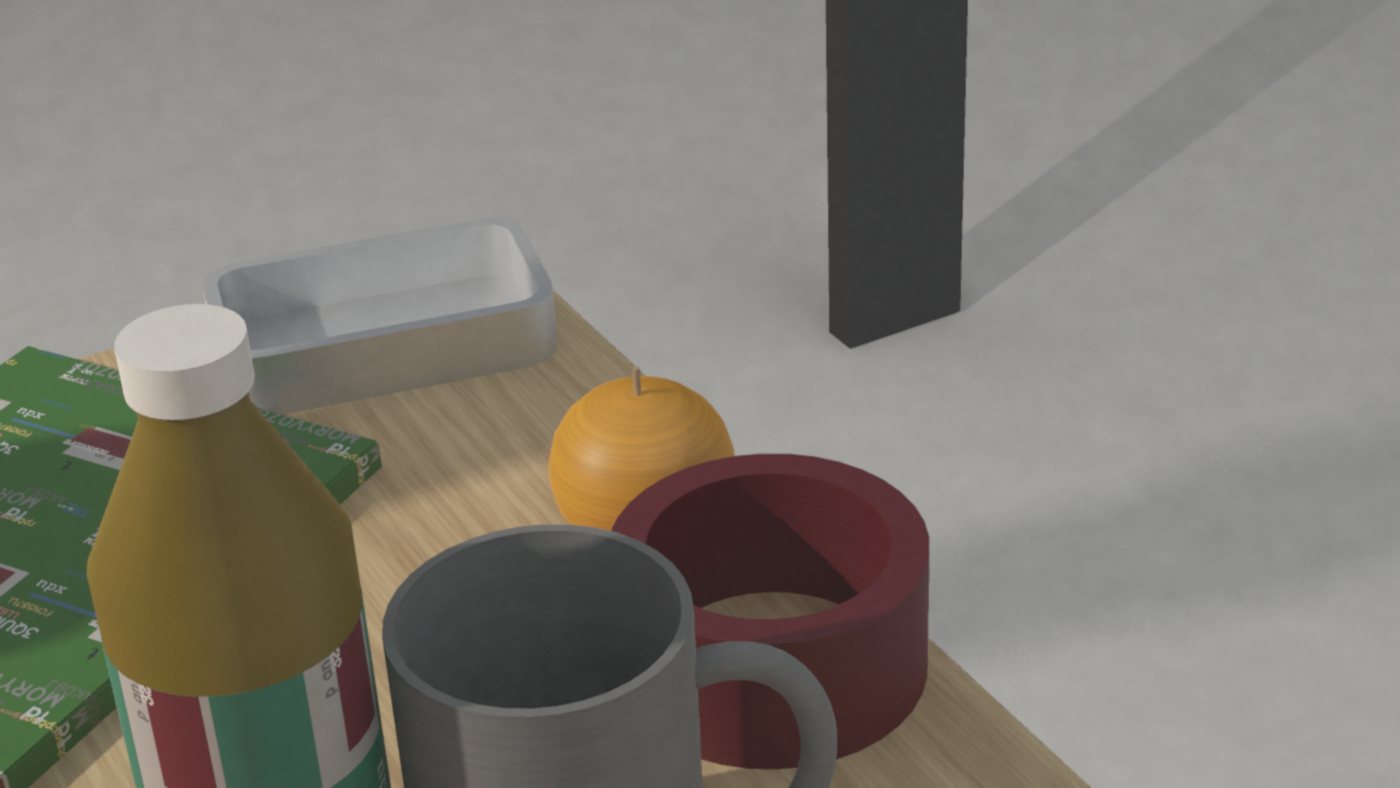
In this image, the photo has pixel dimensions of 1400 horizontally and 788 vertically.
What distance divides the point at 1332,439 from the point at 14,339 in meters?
1.416

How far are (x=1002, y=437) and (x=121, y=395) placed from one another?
1507 mm

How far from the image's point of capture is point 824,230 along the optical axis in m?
2.654

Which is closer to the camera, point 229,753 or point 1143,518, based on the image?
point 229,753

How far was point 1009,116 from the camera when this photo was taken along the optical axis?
9.490 feet

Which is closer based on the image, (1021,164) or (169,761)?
(169,761)

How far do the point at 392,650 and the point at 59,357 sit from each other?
1.191 feet

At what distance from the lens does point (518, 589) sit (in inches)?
24.57

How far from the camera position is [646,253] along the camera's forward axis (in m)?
2.624

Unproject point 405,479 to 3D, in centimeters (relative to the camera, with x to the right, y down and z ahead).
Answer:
(-10.7, 3.1, 82.2)

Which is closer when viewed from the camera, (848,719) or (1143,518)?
(848,719)

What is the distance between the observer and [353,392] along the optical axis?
2.845 feet

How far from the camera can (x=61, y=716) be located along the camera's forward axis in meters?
0.700

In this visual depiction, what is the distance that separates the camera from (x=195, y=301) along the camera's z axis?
257.1cm

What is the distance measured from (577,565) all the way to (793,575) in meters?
0.147

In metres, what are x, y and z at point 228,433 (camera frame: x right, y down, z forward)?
(-0.109, 0.009, 0.525)

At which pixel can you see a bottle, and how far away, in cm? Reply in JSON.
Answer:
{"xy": [228, 581], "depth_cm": 52.6}

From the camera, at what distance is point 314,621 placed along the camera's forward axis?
0.540 metres
